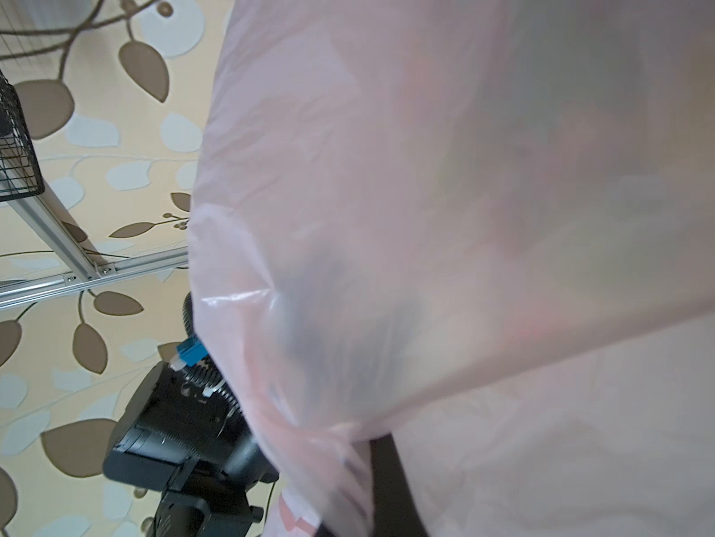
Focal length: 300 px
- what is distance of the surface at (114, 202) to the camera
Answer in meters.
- The camera is 0.585 m from the surface at (114, 202).
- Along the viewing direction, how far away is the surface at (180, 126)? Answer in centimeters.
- Approximately 50.7 cm.
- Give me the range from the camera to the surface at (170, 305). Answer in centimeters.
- It's roughly 77.0 cm from the lens.
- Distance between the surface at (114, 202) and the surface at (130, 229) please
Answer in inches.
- The distance is about 3.7 in.
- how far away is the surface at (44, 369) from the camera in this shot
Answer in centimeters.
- It's roughly 64.8 cm from the lens.
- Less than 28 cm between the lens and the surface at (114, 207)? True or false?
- false
